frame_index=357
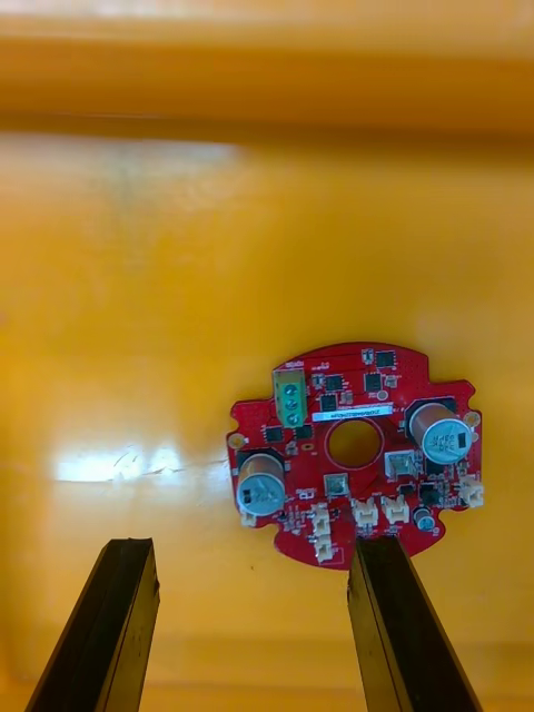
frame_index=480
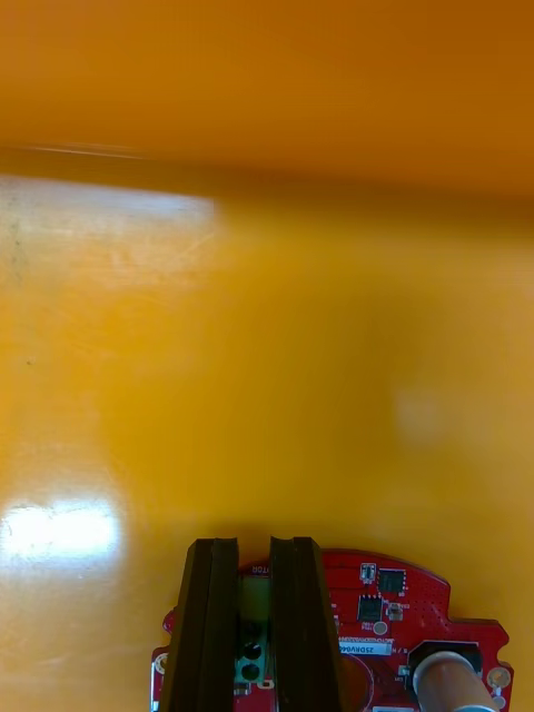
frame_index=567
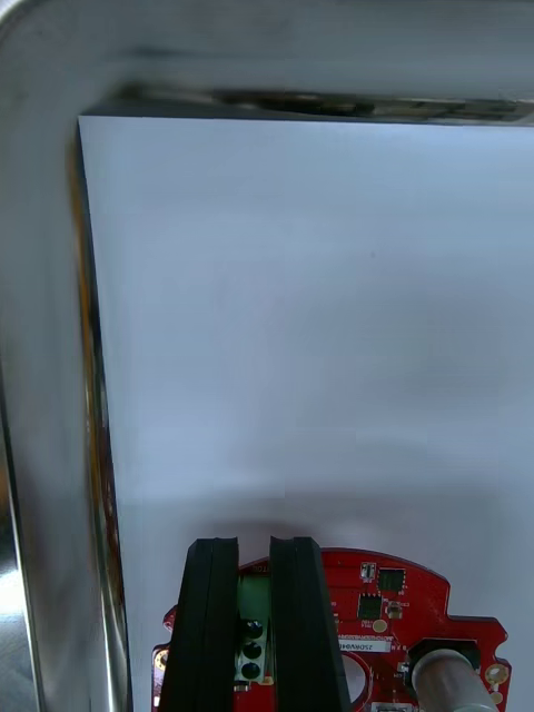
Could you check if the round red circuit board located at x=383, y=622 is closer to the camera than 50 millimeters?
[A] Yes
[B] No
[B]
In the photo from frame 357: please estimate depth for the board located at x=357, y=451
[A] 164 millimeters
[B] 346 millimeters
[A]
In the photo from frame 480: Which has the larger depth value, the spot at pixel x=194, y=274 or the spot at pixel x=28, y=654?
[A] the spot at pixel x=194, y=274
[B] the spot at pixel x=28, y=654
[B]
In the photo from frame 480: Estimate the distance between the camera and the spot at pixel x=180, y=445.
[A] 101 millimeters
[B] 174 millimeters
[A]
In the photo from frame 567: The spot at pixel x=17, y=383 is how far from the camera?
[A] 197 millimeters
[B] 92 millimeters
[B]
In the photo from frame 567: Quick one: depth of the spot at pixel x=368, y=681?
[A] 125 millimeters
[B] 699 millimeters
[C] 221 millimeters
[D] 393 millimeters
[A]
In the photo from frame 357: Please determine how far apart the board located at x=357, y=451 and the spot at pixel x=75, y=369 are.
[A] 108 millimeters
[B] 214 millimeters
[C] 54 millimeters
[A]
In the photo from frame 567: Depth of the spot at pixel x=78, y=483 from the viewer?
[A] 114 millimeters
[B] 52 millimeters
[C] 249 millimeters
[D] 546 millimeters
[A]
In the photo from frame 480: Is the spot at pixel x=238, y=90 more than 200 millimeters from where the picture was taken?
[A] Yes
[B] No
[B]
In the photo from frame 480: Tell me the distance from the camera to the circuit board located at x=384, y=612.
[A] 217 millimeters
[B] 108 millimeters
[B]
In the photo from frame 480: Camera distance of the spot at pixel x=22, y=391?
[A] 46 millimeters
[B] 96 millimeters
[B]
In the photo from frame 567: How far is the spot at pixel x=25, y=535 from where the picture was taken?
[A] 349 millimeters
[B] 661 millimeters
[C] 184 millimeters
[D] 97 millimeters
[D]
